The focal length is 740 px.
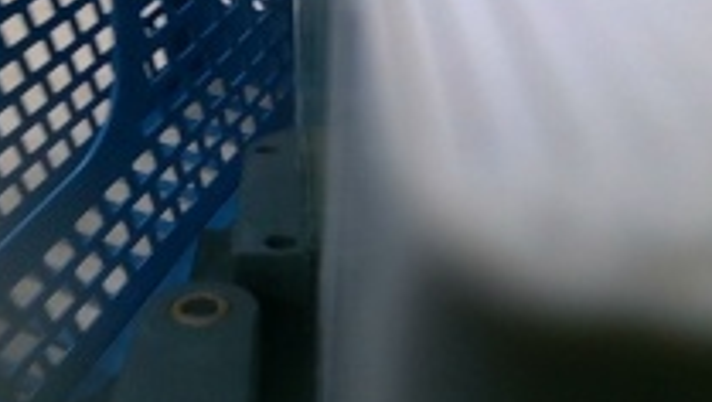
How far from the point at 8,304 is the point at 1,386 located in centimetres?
3.1

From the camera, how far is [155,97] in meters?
0.301

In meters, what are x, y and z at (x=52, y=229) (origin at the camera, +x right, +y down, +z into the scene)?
(-0.112, 0.011, 0.268)

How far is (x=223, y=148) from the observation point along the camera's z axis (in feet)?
1.232

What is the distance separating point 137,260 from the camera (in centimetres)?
33.1

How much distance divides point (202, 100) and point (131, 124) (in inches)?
2.03

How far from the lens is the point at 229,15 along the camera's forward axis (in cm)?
33.4

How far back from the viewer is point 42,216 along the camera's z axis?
0.855 feet

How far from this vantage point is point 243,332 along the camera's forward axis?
6.7 centimetres

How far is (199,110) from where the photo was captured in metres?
0.343

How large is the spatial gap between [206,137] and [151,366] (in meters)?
0.311

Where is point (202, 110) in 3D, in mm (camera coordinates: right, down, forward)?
(-72, -42, 341)

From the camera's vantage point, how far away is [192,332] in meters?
0.067

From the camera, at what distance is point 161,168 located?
12.52 inches

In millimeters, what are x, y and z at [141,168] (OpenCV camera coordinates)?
(-94, -14, 318)
